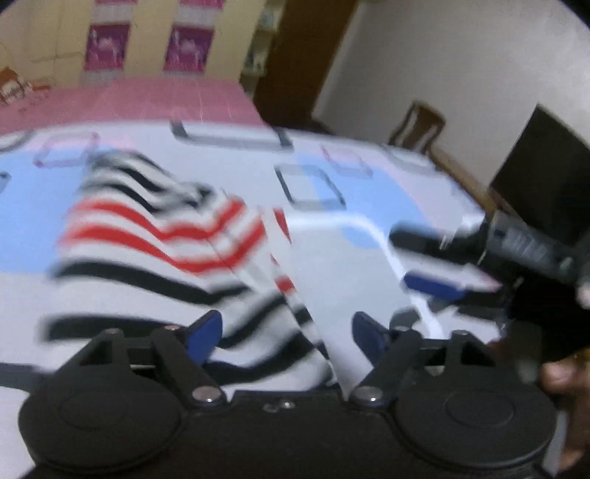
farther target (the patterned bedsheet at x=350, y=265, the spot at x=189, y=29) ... spot at x=189, y=29
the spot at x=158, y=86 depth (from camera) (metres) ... 1.35
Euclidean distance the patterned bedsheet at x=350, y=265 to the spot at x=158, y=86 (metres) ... 1.71
